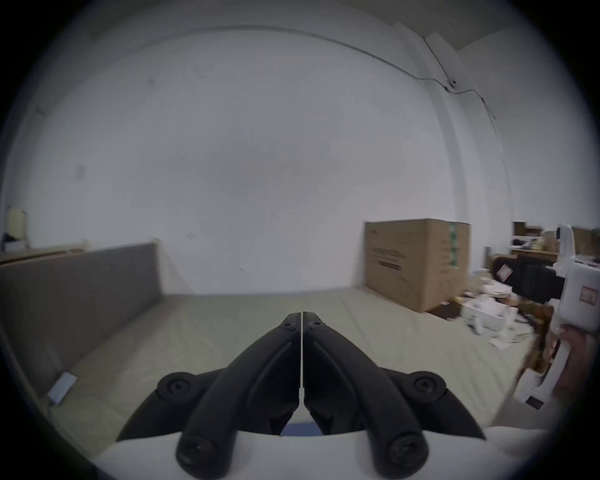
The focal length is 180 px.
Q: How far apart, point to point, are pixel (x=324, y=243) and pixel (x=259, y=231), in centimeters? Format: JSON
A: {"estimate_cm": 45.7}
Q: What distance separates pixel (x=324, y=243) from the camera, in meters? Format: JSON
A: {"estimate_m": 1.245}
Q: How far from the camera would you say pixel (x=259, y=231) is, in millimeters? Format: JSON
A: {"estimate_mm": 1135}
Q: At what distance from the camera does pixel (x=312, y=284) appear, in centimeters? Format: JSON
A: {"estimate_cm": 123.9}
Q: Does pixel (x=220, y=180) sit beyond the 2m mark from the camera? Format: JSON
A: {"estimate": false}
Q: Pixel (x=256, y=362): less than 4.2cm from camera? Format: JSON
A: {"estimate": false}
